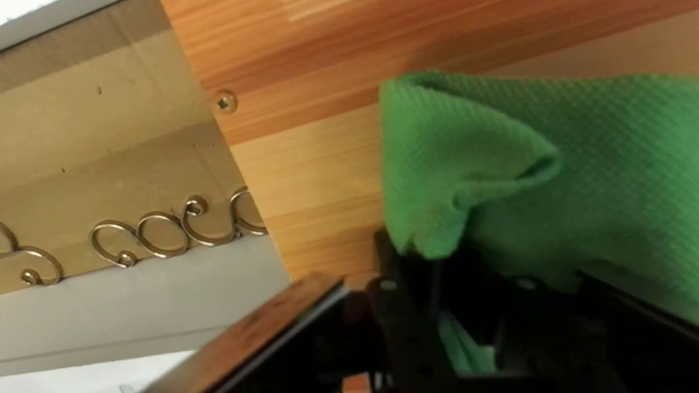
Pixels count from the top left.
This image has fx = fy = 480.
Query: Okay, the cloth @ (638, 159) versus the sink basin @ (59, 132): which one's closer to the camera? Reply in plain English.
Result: Of the cloth @ (638, 159) and the sink basin @ (59, 132), nearest the camera position is the cloth.
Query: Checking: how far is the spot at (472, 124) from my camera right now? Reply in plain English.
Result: The spot at (472, 124) appears at a camera distance of 121 millimetres.
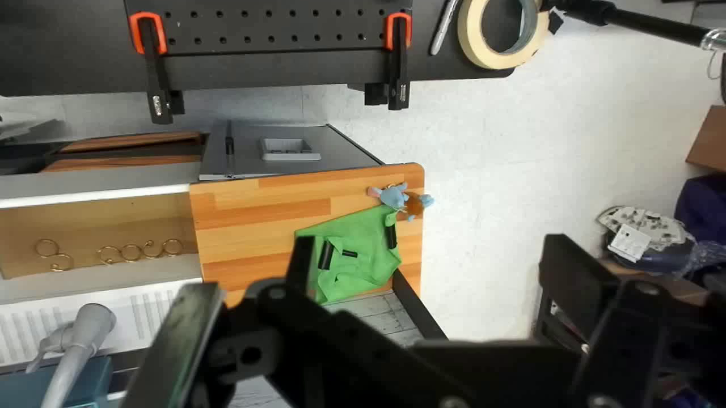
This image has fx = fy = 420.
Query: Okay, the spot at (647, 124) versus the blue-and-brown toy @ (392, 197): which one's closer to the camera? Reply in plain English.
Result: Of the spot at (647, 124) and the blue-and-brown toy @ (392, 197), nearest the camera position is the blue-and-brown toy @ (392, 197).
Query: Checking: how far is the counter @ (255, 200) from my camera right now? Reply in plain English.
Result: The counter @ (255, 200) appears at a camera distance of 680 millimetres.
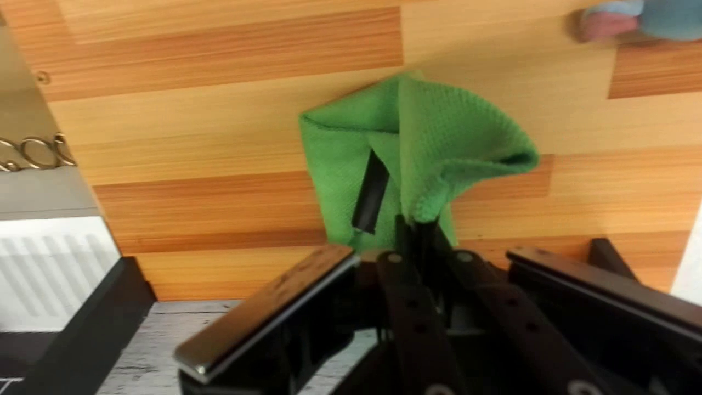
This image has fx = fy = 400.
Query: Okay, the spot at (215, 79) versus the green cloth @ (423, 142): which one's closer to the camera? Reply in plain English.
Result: Of the spot at (215, 79) and the green cloth @ (423, 142), nearest the camera position is the green cloth @ (423, 142).
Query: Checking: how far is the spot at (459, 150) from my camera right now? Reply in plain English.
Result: The spot at (459, 150) appears at a camera distance of 154 millimetres.
